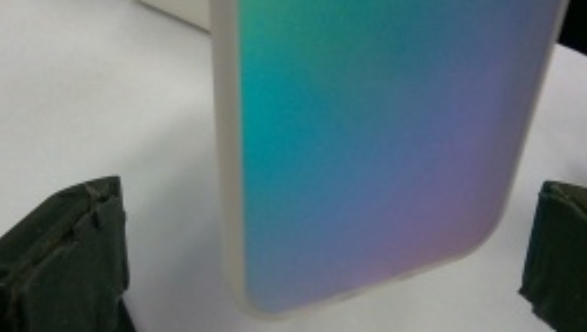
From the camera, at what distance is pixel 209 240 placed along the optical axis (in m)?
0.251

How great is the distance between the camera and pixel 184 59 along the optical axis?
361mm

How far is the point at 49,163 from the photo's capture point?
268 millimetres

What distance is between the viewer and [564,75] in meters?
0.446

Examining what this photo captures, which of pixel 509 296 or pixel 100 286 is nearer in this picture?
pixel 100 286

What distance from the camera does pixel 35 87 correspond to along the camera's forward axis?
31.2 cm

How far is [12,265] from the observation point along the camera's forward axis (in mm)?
64

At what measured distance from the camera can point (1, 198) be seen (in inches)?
9.68

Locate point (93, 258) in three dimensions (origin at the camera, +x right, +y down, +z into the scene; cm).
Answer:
(-3.2, 1.5, 8.0)

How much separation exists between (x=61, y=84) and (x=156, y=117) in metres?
0.067

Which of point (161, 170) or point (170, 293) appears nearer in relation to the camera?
point (170, 293)

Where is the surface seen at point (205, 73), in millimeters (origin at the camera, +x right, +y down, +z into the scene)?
(-62, -64, 354)

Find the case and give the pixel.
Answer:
[381,96]

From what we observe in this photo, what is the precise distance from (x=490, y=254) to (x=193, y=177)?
0.559 feet

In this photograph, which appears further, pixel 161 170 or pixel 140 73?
pixel 140 73

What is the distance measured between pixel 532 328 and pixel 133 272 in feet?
0.642

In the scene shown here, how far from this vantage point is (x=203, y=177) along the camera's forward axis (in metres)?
0.281

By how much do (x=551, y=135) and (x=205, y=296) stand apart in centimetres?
28.5
